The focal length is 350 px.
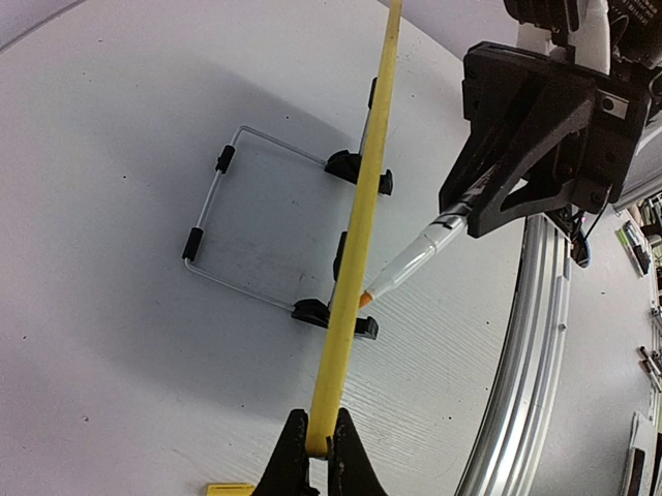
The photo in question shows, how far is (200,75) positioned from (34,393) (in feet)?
1.158

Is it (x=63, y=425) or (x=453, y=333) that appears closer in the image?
(x=63, y=425)

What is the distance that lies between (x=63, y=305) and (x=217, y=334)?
0.130 metres

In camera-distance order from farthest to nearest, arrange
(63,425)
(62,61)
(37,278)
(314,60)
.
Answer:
(314,60) → (62,61) → (37,278) → (63,425)

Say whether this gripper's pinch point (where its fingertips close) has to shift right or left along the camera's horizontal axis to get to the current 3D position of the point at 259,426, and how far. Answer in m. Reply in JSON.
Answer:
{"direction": "left", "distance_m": 0.050}

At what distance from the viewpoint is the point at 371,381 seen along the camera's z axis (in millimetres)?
295

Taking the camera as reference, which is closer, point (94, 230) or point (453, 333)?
point (94, 230)

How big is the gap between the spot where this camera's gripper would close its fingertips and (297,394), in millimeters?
189

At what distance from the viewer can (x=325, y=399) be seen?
0.070 m

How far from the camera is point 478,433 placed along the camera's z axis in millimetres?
315

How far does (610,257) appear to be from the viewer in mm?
564

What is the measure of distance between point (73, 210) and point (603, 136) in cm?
37.3

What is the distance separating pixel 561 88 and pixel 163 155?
0.312 metres

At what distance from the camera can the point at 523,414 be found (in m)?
0.330

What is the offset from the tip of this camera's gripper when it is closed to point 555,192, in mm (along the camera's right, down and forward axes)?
(115, -76, 52)

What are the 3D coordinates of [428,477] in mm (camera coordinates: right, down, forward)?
(103, 228, 277)

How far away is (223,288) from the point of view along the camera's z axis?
279 millimetres

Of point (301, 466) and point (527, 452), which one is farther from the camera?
point (527, 452)

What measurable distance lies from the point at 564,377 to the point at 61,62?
75.8 centimetres

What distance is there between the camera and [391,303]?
0.333 m

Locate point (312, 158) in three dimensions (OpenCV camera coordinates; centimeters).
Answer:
(-0.9, -8.6, 35.9)

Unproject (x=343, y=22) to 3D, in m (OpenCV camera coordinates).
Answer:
(0.035, -0.356, 0.494)

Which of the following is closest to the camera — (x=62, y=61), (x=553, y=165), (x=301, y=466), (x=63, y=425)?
(x=301, y=466)

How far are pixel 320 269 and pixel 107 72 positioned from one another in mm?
318

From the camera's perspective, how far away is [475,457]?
301 millimetres

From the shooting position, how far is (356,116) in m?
0.411

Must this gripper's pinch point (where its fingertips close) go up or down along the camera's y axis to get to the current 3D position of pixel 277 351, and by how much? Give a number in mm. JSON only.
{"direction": "down", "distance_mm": 38}
